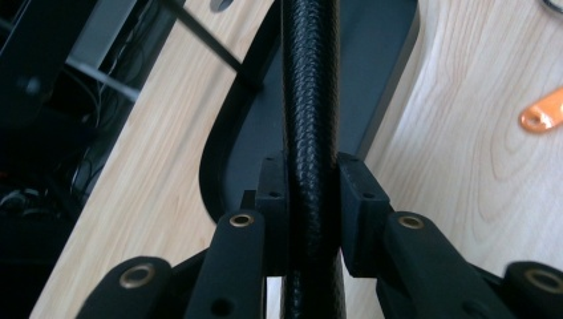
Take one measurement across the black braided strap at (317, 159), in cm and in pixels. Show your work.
Physical size ≈ 1.6 cm
Opposite edges: (286, 159), (335, 159)
Size in the image = 335 - 286 = 49 px
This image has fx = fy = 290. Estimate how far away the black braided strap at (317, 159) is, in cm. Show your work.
Distance from the camera = focal length · physical size / size in the image = 290 · 1.6 / 49 = 9.5 cm
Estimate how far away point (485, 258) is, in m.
0.191
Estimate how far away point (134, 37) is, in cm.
172.2
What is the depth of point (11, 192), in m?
1.400
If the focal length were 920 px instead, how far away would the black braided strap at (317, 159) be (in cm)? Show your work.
Distance from the camera = focal length · physical size / size in the image = 920 · 1.6 / 49 = 30.0 cm
